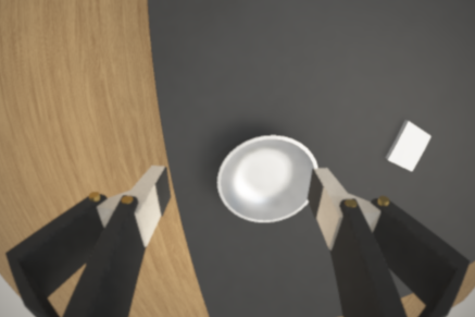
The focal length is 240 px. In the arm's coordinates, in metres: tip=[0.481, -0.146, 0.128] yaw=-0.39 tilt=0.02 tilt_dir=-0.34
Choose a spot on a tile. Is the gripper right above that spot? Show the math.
Tile: pixel (408, 146)
Going straight down, the gripper lands at: (238, 111)
Offset right in the picture ≈ 0.213 m
Offset up in the picture ≈ -0.038 m
Picture right, in the arm's axes = (cos(yaw), sin(yaw)) = (cos(-0.39), sin(-0.39)) = (0.925, -0.380)
Picture up, in the arm's axes = (-sin(yaw), cos(yaw)) = (0.380, 0.925)
Move = offset right × picture right + offset up × picture up = 0.213 × (0.925, -0.380) + (-0.038) × (0.380, 0.925) = (0.183, -0.116) m
New position = tip + move = (0.481, -0.146) + (0.183, -0.116) = (0.664, -0.262) m
Distance to move = √(0.183² + (-0.116)²) = 0.217 m
Lined up (within 0.02 m)? 0.217 ≥ 0.02, so no
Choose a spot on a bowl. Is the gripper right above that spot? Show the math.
Bowl: pixel (266, 179)
Going straight down, the gripper lands at: (238, 111)
Offset right in the picture ≈ 0.032 m
Offset up in the picture ≈ -0.076 m
Picture right, in the arm's axes = (cos(yaw), sin(yaw)) = (cos(-0.39), sin(-0.39)) = (0.925, -0.380)
Picture up, in the arm's axes = (-sin(yaw), cos(yaw)) = (0.380, 0.925)
Move = offset right × picture right + offset up × picture up = 0.032 × (0.925, -0.380) + (-0.076) × (0.380, 0.925) = (0.001, -0.082) m
New position = tip + move = (0.481, -0.146) + (0.001, -0.082) = (0.482, -0.228) m
Distance to move = √(0.001² + (-0.082)²) = 0.082 m
Lined up (within 0.02 m)? 0.082 ≥ 0.02, so no
